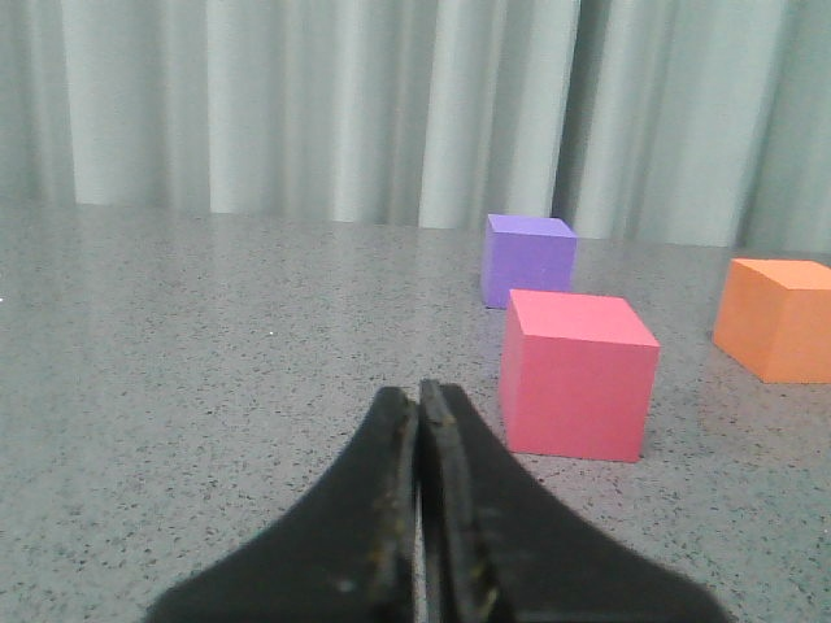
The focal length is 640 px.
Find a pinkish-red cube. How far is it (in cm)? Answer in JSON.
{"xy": [578, 351], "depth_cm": 28.1}
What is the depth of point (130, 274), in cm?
49.4
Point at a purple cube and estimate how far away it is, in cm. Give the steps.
Location: (529, 249)
Opposite edges: (482, 260), (571, 266)
Span in the image = √((571 − 482)² + (266 − 260)²) = 89 px
Real span ≈ 6.6 cm
Distance from the camera = focal length × real span / span in the image = 640 × 6.6 / 89 = 47.5 cm
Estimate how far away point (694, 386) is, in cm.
38.1
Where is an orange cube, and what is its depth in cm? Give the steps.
Location: (774, 314)
Opposite edges: (771, 260), (771, 382)
Span in the image = 382 − 260 = 122 px
Real span ≈ 8.0 cm
Distance from the camera = focal length × real span / span in the image = 640 × 8.0 / 122 = 42.0 cm
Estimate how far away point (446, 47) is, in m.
0.644
